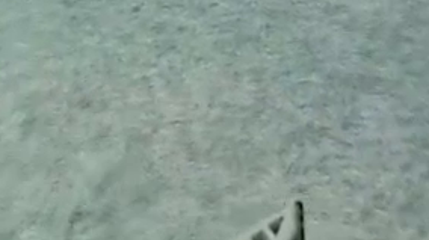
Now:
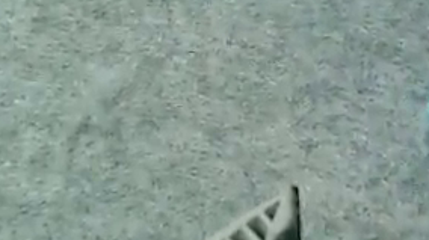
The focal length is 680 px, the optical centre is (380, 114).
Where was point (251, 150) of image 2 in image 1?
[246, 206]
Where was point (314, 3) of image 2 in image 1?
[290, 51]
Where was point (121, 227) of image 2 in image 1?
out of view
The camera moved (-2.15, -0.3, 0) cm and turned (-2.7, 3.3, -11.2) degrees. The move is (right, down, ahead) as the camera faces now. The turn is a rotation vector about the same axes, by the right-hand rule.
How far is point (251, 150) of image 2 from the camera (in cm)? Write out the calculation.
Match in image 1: (246, 206)
Lens distortion: small
With the camera's turn undone = (246, 206) rotated by (2.7, -3.3, 11.2) degrees = (193, 143)
Parallax in x = 193 - 251 = -58 px
Pixels from centre = 193 - 380 = -187 px
Depth = (focal length * move right - pixels from centre * move ahead) / parallax = (680 * (-2.15) - (-187) * 0) / (-58) = (-1462 - 0) / (-58) = -1462 / (-58) = 25.2 cm
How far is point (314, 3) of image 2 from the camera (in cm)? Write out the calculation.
Match in image 1: (290, 51)
Lens distortion: small
With the camera's turn undone = (290, 51) rotated by (2.7, -3.3, 11.2) degrees = (267, -2)
Parallax in x = 267 - 314 = -47 px
Pixels from centre = 267 - 380 = -113 px
Depth = (focal length * move right - pixels from centre * move ahead) / parallax = (680 * (-2.15) - (-113) * 0) / (-47) = (-1462 - 0) / (-47) = -1462 / (-47) = 31.1 cm
